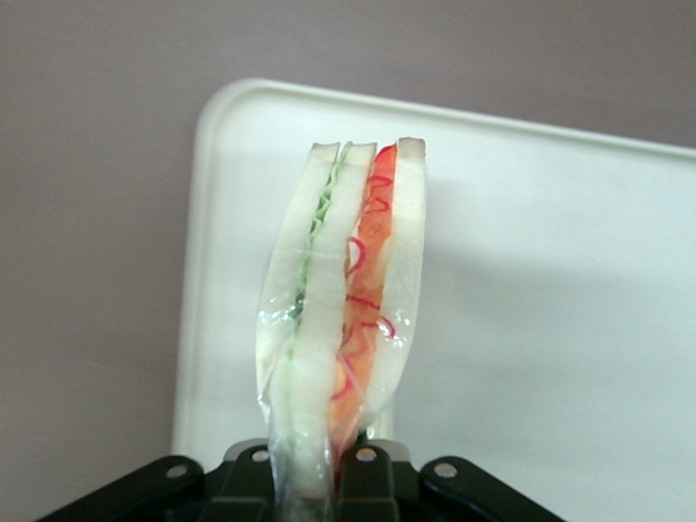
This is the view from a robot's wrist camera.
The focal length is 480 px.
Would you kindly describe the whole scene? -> A black gripper at the bottom of the view is at the lower end of a sandwich in clear plastic wrap, with white bread and green and red-orange fillings. Behind it is a white tray with a raised rim, resting on a plain greyish-brown surface.
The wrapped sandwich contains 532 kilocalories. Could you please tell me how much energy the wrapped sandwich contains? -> 532 kilocalories
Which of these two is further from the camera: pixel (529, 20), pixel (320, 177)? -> pixel (529, 20)
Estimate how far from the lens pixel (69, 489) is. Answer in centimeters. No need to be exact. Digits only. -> 32
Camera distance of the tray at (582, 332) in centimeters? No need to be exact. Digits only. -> 28
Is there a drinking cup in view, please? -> No, there is no drinking cup in view.
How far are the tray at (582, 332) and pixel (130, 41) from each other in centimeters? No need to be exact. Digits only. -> 31
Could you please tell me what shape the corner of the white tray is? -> The visible corner of the tray is rounded.
